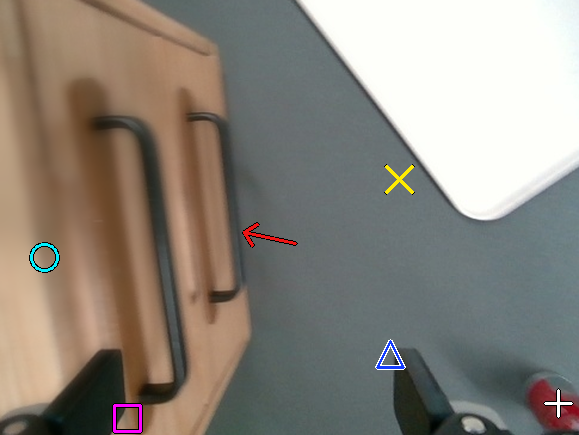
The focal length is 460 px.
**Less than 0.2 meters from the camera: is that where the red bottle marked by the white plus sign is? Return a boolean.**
false

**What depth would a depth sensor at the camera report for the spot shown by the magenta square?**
roughly 0.264 meters

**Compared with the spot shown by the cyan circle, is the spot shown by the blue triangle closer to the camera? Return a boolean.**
false

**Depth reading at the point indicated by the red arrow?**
roughly 0.543 meters

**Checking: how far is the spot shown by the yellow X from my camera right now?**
roughly 0.503 meters

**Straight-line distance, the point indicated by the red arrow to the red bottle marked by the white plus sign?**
roughly 0.379 meters

